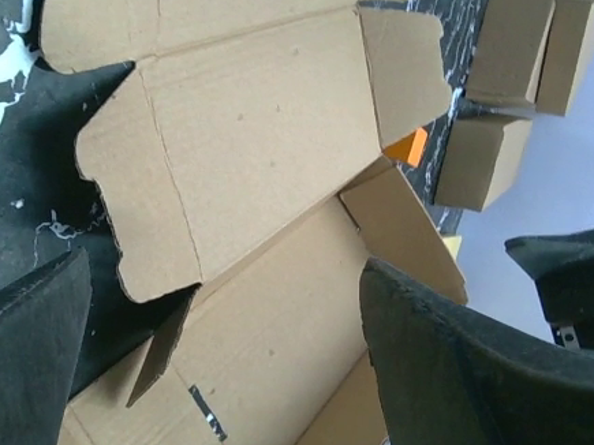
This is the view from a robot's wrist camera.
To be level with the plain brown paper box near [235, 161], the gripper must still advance 7.9 cm.
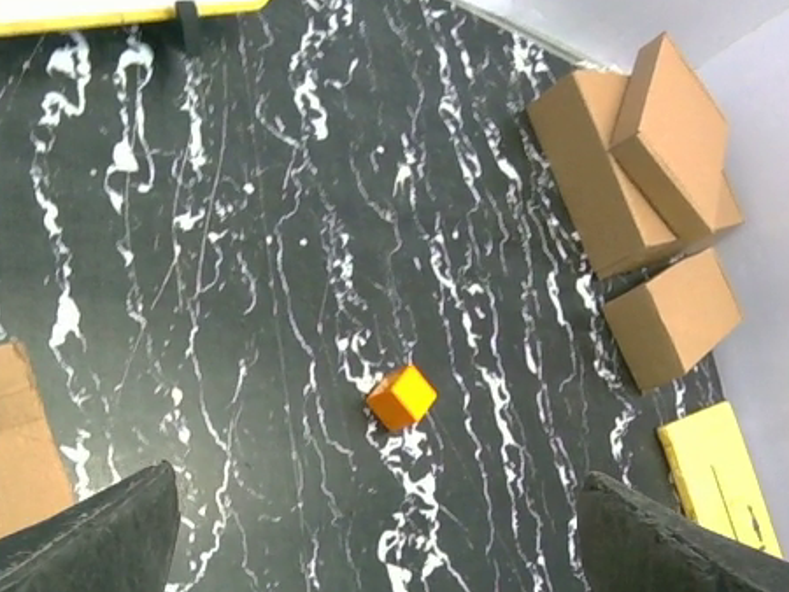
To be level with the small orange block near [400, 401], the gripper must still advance 20.0 cm.
